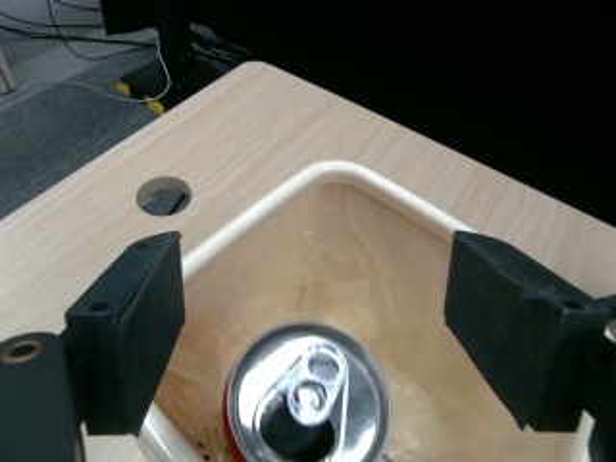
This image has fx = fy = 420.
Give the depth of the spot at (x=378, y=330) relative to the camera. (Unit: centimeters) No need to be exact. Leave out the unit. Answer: 29
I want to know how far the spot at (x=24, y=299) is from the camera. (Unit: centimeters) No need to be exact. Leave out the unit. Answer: 30
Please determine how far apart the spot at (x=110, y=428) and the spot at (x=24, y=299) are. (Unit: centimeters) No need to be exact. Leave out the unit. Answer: 29
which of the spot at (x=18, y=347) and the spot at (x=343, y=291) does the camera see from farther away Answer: spot at (x=343, y=291)
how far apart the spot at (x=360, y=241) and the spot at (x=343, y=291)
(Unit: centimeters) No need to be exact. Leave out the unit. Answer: 5
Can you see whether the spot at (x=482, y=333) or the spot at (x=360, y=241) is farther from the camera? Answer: spot at (x=360, y=241)
